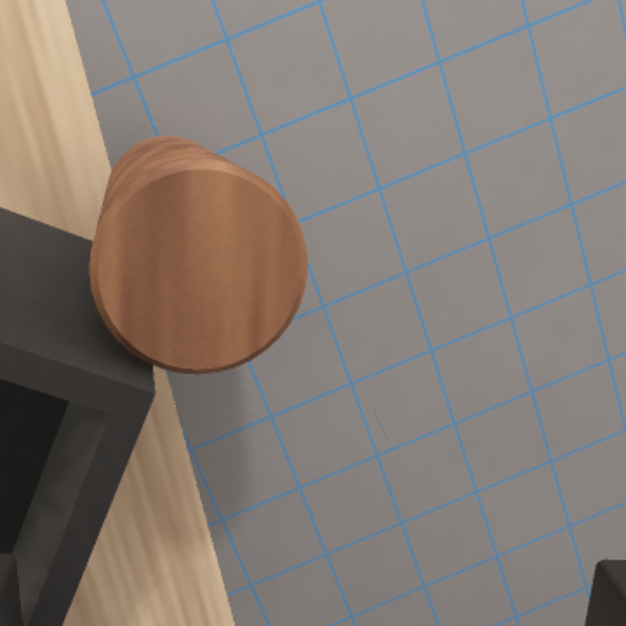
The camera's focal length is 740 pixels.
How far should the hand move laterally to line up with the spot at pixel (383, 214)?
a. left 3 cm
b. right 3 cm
b
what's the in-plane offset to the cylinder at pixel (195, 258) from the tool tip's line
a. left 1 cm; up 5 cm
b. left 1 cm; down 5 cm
a
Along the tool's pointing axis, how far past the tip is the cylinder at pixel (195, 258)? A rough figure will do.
1 cm
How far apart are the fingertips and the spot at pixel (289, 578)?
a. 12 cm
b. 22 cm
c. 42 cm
a
